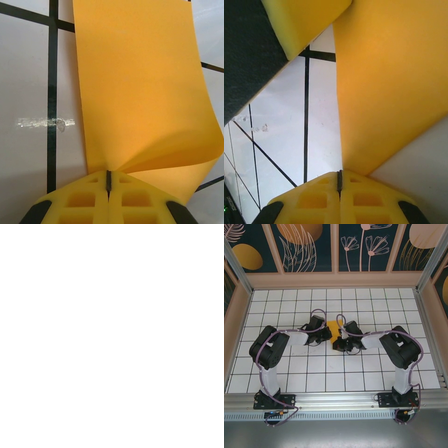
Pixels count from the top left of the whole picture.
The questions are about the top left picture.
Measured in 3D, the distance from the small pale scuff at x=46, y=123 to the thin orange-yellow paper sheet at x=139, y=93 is 5 centimeters.
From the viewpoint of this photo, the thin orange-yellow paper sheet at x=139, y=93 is 10 centimeters away.
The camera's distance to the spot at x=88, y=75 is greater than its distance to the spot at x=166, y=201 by 2 centimeters.
